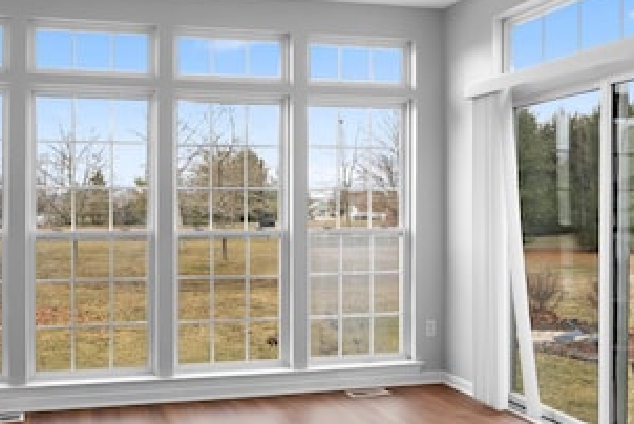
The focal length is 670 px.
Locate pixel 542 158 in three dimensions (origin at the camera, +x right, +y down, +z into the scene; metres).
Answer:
(1.37, -0.31, 4.53)

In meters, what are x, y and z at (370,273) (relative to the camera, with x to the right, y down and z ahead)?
(0.38, 0.49, 5.27)

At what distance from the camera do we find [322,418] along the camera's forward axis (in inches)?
168

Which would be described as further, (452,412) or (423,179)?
(423,179)

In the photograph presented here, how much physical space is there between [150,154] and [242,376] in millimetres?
1726

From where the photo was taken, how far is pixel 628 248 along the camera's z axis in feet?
12.8

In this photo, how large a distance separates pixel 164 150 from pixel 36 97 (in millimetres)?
937

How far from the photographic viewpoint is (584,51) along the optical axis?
394 centimetres

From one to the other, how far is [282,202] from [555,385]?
217 centimetres

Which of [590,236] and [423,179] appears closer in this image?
[590,236]

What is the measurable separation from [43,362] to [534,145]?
3.53 m

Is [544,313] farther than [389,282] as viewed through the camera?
No

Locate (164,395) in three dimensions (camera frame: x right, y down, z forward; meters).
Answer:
(-1.07, 1.29, 4.50)

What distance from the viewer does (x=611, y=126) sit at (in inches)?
158

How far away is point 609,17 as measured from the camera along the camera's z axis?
4.14 meters

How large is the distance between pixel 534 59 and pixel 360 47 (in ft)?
4.14

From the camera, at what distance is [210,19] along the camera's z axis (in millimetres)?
4749

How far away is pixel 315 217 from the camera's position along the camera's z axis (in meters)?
5.10

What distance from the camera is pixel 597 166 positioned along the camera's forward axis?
4117 millimetres

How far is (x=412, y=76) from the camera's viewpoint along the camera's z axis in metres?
5.41

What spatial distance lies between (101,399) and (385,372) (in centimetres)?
214
